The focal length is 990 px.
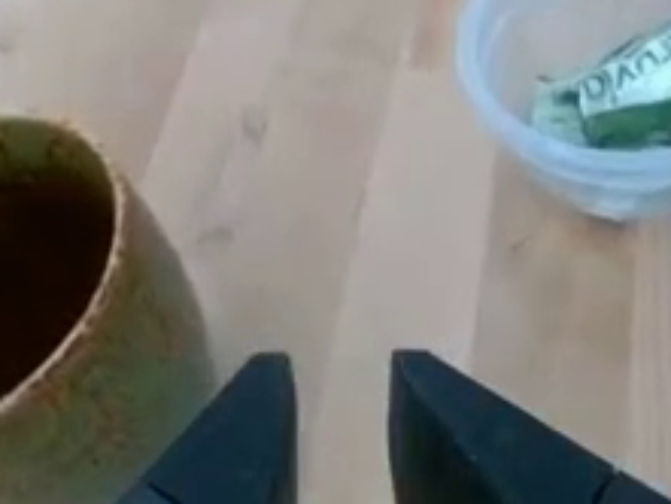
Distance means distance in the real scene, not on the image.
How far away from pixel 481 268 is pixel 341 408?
0.067m

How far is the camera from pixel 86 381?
0.231 m

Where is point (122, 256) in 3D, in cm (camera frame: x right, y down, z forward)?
(-5.1, 0.1, 23.3)

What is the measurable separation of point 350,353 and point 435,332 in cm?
2.9

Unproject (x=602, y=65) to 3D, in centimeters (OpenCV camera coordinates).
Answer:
(9.0, -6.4, 34.4)

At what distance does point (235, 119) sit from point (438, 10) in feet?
0.309

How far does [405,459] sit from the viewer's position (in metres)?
0.099

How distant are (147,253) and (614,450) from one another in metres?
0.147

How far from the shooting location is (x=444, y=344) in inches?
12.78

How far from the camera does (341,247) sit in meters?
0.353

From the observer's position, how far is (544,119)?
346 millimetres

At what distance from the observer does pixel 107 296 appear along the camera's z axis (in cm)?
22.8

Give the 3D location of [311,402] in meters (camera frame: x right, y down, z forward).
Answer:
(-0.009, 0.049, 0.323)

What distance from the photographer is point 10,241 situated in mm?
293

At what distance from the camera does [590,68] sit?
352mm

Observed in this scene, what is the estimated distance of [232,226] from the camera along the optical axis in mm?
369
